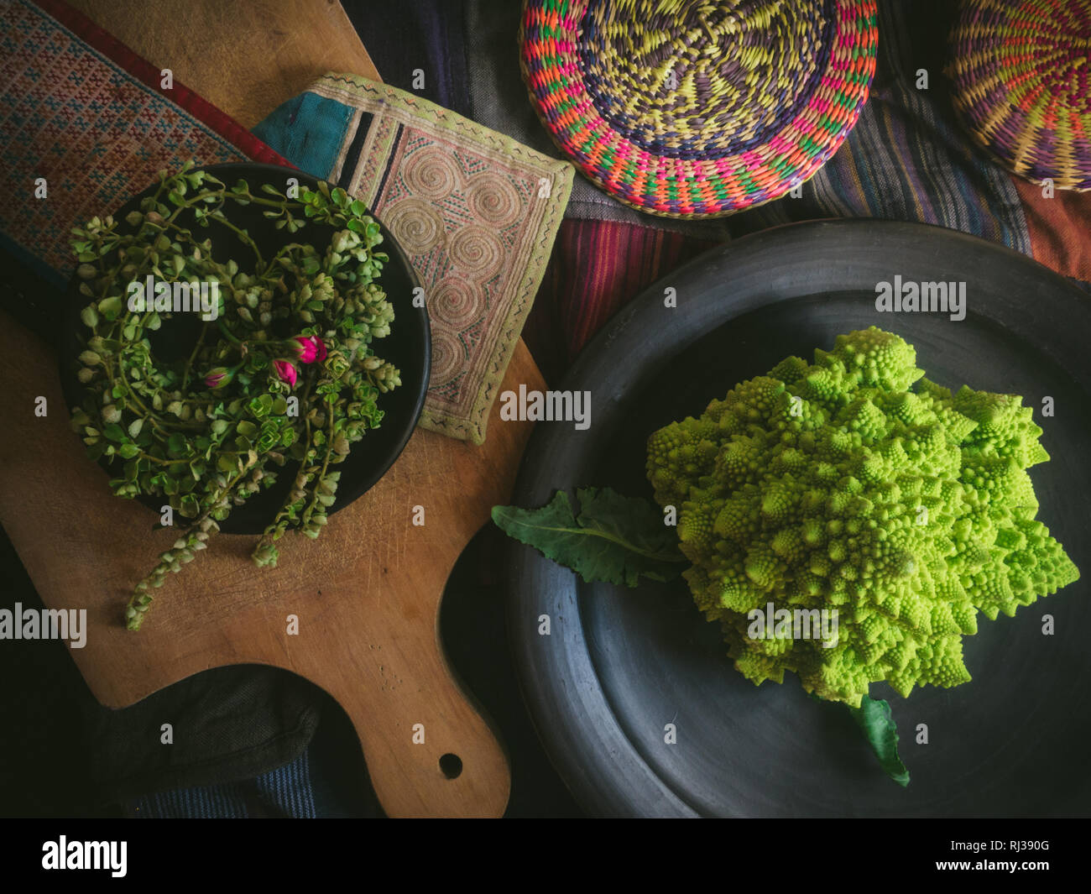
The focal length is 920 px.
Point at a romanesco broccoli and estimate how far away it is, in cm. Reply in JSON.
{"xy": [860, 513], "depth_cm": 29.7}
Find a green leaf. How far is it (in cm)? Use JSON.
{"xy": [599, 535], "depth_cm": 35.5}
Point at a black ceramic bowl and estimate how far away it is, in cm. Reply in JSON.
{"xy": [392, 346], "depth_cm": 34.8}
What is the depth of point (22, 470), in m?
0.38
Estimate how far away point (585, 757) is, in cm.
37.1
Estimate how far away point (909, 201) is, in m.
0.42
